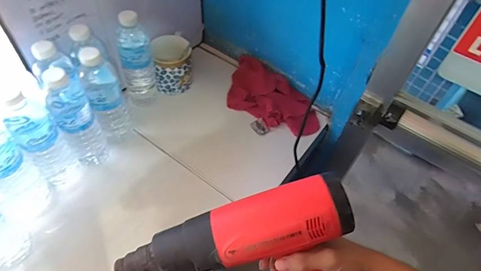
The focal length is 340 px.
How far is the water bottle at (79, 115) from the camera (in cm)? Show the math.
Endpoints: (52, 67), (96, 164)
Actual span ≈ 17.8 cm
Span in pixels = √((96 - 52)² + (164 - 67)²) = 107 px
Distance = focal length × actual span / span in pixels = 340 × 17.8 / 107 = 56.6 cm
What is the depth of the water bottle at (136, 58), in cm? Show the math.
Endpoints: (128, 9), (142, 106)
Actual span ≈ 19.2 cm
Span in pixels = √((142 - 128)² + (106 - 9)²) = 98 px
Distance = focal length × actual span / span in pixels = 340 × 19.2 / 98 = 66.6 cm
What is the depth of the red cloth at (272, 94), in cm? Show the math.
Endpoints: (231, 77), (319, 123)
Actual span ≈ 22.2 cm
Span in pixels = √((319 - 231)² + (123 - 77)²) = 99 px
Distance = focal length × actual span / span in pixels = 340 × 22.2 / 99 = 76.2 cm
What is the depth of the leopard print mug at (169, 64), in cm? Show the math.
Endpoints: (171, 34), (171, 95)
Actual span ≈ 13.3 cm
Span in pixels = 95 - 34 = 61 px
Distance = focal length × actual span / span in pixels = 340 × 13.3 / 61 = 74.1 cm
